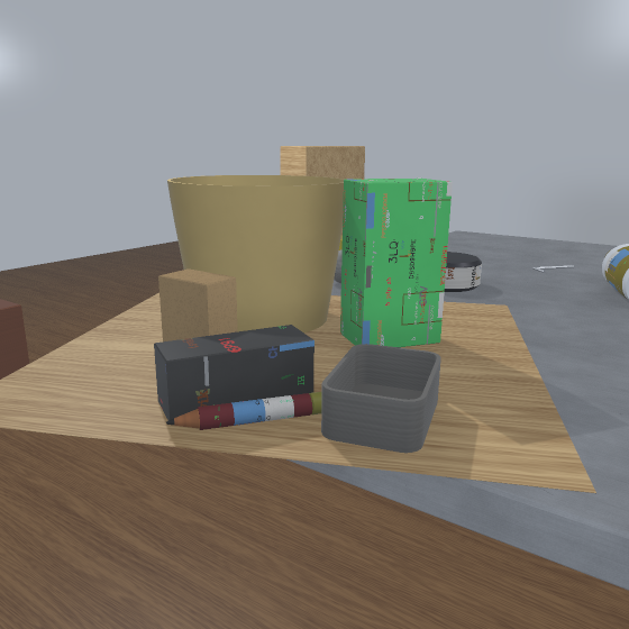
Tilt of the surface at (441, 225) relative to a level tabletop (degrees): 90
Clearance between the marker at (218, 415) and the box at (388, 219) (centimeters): 11
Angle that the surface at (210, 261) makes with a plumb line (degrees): 8
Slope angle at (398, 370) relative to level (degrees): 90
